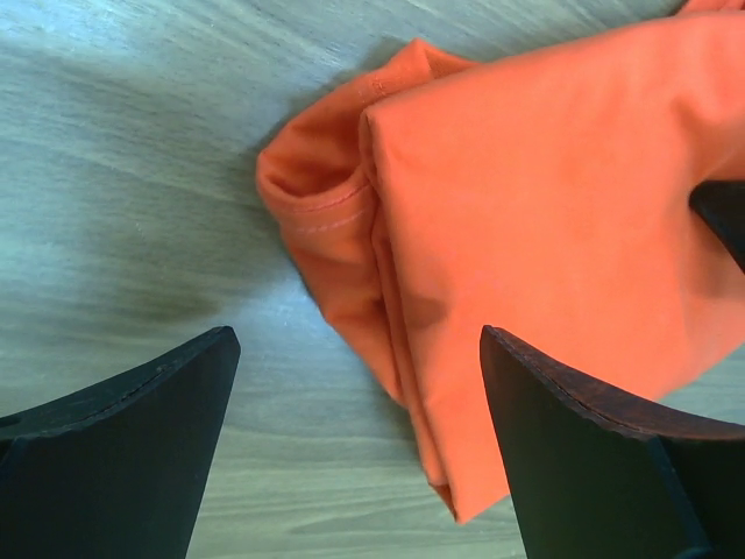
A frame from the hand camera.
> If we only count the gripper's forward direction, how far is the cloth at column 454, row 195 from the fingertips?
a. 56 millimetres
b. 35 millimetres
b
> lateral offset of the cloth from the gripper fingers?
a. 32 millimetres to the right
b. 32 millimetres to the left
a
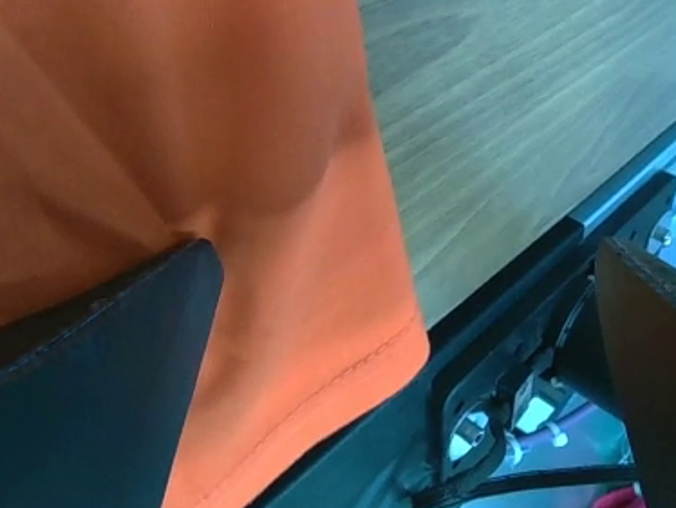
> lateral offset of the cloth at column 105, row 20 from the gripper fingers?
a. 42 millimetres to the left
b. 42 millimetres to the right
a
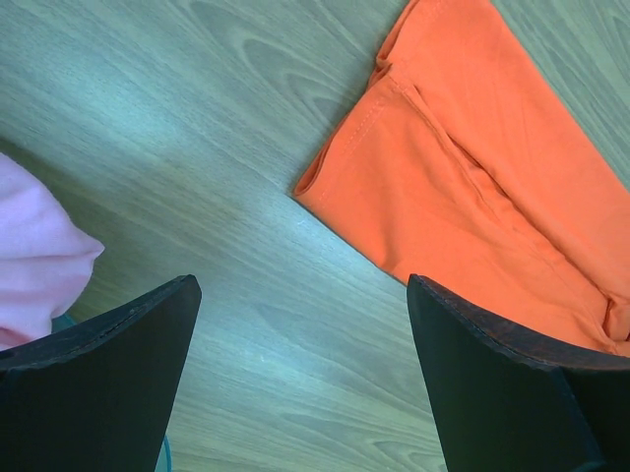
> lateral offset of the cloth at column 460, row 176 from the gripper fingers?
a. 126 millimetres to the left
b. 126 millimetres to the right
b
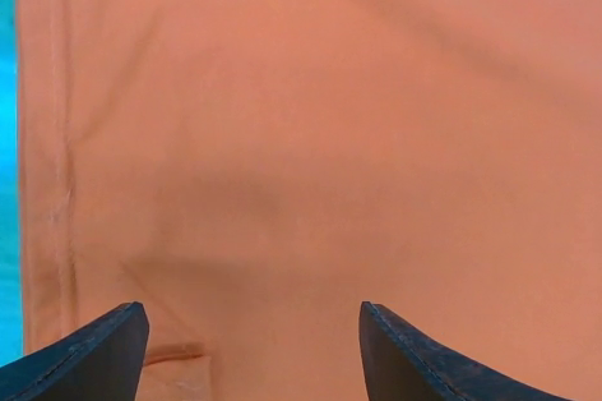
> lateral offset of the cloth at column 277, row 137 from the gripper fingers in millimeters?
9 millimetres to the right.
